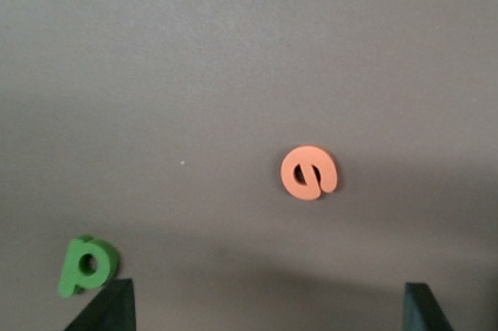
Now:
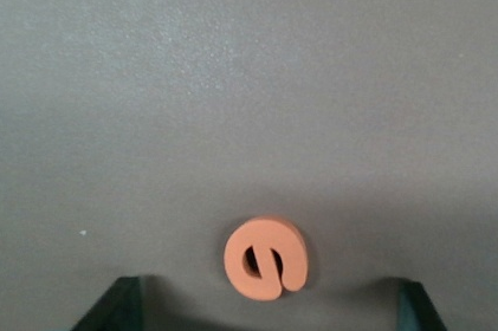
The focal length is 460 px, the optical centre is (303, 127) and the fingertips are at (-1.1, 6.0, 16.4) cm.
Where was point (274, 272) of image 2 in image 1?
[315, 180]
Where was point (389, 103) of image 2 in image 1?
[390, 63]
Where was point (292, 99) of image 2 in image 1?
[321, 64]
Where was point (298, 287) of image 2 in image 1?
[332, 190]
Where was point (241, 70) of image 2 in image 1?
[285, 45]
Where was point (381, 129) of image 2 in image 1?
[386, 82]
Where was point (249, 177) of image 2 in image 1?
[294, 119]
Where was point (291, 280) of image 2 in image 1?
[327, 186]
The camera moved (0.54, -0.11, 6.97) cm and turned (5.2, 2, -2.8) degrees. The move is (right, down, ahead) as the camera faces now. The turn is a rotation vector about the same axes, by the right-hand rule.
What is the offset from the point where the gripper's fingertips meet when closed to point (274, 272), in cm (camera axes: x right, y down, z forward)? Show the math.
Same point in image 1: (315, 180)
Lens distortion: small
With the camera's turn undone = (315, 180) rotated by (-5.2, -2, 2.8) degrees = (295, 223)
Parallax in y = 223 - 272 = -49 px
Pixels from centre = 223 - 127 = 96 px
Depth = (focal length × move down - pixels from centre × move ahead) / parallax = (460 × (-0.11) - 96 × 6.97) / (-49) = (-50.6 - 669.12) / (-49) = -719.72 / (-49) = 14.7 cm
Right of the camera = (x - centre x) × depth / focal length = (274 - 303) × 14.7 / 460 = -0.9 cm
Down from the camera = (y - centre y) × depth / focal length = (272 - 127) × 14.7 / 460 = 4.6 cm
From the fingertips = (right, down, depth) - fingertips = (-0.9, 4.6, 14.7) - (-1.1, 6.0, 16.4) = (0.2, -1.4, -1.7) cm
Between the fingers? maybe
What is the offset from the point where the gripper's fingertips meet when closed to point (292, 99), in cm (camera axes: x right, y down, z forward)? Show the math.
Same point in image 1: (321, 64)
Lens distortion: small
With the camera's turn undone = (321, 64) rotated by (-5.2, -2, 2.8) degrees = (307, 107)
Parallax in x = 307 - 292 = 15 px
Pixels from centre = 307 - 303 = 4 px
Depth = (focal length × move right - pixels from centre × move ahead) / parallax = (460 × 0.54 - 4 × 6.97) / 15 = (248.4 - 27.88) / 15 = 220.52 / 15 = 14.7 cm
Right of the camera = (x - centre x) × depth / focal length = (292 - 303) × 14.7 / 460 = -0.4 cm
Down from the camera = (y - centre y) × depth / focal length = (99 - 127) × 14.7 / 460 = -0.9 cm
From the fingertips = (right, down, depth) - fingertips = (-0.4, -0.9, 14.7) - (-1.1, 6.0, 16.4) = (0.7, -6.9, -1.7) cm
Between the fingers? no
